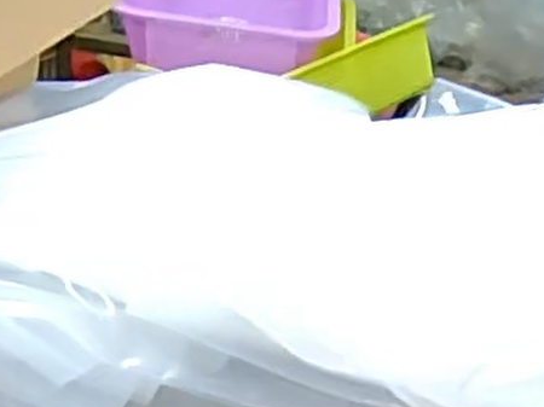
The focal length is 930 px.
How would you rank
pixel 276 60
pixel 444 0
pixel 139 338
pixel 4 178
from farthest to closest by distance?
pixel 444 0 > pixel 276 60 > pixel 4 178 > pixel 139 338

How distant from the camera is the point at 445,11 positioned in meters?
2.158

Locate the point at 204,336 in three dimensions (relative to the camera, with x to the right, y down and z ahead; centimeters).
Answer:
(-2.3, 4.5, 31.4)

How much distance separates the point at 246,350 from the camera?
1.033ft

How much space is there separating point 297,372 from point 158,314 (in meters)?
0.051

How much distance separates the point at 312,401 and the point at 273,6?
83.8 cm

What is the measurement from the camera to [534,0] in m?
1.995

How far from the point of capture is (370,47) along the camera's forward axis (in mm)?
980

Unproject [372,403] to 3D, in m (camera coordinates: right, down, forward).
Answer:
(0.034, 0.067, 0.310)

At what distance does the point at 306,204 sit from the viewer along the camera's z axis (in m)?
0.434

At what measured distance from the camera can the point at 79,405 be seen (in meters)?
0.321

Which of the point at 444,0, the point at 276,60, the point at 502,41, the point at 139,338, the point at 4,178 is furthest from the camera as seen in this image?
the point at 444,0

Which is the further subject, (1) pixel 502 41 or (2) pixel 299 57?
(1) pixel 502 41

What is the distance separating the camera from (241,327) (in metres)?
0.320

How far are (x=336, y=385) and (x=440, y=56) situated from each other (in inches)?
76.80

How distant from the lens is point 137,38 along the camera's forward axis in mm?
899

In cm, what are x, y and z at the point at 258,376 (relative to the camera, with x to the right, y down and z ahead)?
(-0.5, 5.8, 31.4)

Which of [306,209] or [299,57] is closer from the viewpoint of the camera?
[306,209]

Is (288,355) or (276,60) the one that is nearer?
(288,355)

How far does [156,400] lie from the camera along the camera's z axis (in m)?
0.327

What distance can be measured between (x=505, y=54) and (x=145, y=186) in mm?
1637

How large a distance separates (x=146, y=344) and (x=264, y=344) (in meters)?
0.040
